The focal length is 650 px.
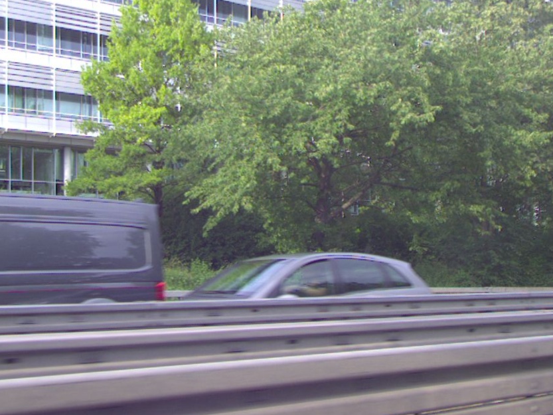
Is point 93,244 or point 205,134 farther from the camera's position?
point 205,134

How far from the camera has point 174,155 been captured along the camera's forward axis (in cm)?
2247

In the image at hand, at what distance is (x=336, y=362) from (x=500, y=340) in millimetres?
1200

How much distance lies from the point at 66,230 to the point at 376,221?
25.8m

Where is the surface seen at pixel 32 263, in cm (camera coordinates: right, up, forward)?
(-355, -78, 909)

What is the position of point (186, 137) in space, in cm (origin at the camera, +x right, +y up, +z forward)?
(-321, 238, 2311)

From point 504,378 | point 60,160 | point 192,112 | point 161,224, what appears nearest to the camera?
point 504,378

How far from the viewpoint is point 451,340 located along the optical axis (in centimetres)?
371

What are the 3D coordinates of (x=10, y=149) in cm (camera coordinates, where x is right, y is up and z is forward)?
(-1577, 337, 3708)

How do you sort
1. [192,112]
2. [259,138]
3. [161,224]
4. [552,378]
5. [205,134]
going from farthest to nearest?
[192,112]
[205,134]
[259,138]
[161,224]
[552,378]

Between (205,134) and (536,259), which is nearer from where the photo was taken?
(205,134)

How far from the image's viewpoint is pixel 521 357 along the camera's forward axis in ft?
12.8

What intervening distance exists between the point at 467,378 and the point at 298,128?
52.9ft

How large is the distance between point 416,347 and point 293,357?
2.54 ft

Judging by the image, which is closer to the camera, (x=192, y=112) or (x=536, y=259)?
(x=192, y=112)

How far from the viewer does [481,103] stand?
74.1 feet

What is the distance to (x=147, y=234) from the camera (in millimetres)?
10443

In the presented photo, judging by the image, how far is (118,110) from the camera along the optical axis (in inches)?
985

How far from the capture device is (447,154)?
2622 centimetres

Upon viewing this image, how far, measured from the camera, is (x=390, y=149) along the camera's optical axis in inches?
935

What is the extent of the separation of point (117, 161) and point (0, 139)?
13023 mm

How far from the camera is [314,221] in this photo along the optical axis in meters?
22.5

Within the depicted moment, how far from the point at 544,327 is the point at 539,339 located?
50 centimetres
